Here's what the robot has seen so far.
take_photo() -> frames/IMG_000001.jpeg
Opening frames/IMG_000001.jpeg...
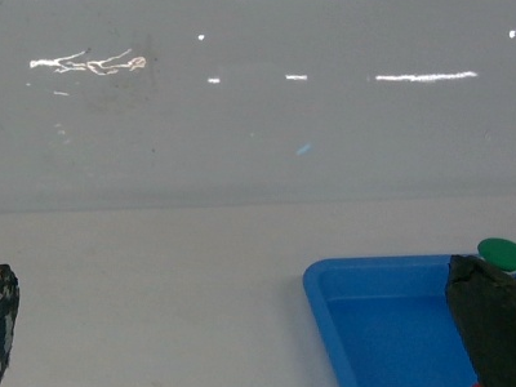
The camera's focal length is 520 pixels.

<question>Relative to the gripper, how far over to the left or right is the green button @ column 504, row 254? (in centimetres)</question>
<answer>right 24 centimetres</answer>
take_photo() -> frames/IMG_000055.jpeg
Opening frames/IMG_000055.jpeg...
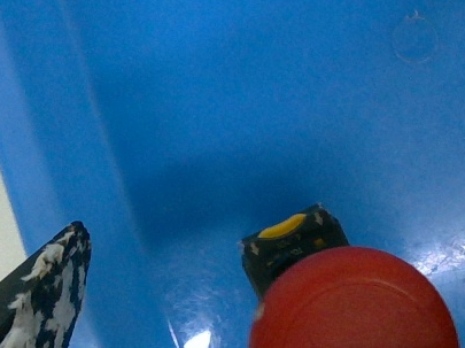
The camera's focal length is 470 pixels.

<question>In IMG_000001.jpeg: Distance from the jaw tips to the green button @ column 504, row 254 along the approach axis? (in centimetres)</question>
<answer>approx. 24 centimetres</answer>
